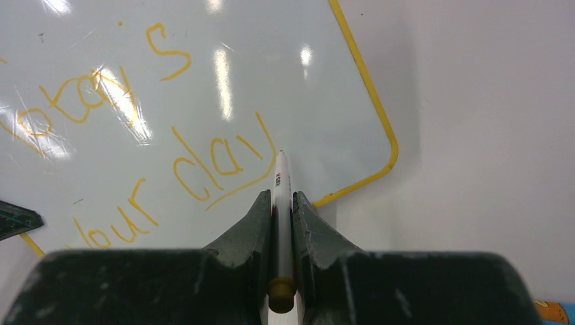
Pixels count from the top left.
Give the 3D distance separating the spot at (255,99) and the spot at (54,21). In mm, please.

Roughly 162 mm.

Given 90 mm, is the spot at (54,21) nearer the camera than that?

nope

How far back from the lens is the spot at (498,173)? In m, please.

I'd say 0.262 m.

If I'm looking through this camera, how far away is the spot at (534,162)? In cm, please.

Close to 25.7 cm.

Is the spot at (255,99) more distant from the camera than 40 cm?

nope

